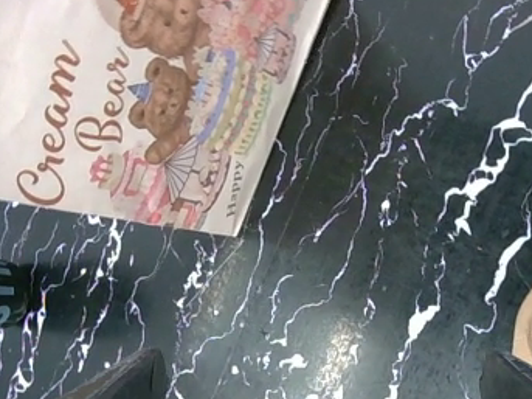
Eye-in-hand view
Sorting the image centre and the paper bag located at [96, 58] by x ascending, which comes first, the centre or the object?
A) the centre
B) the object
B)
If I push the paper bag located at [96, 58] from its left side, will it move toward the centre or away from the centre of the photo?
A) toward the centre
B) away from the centre
A)
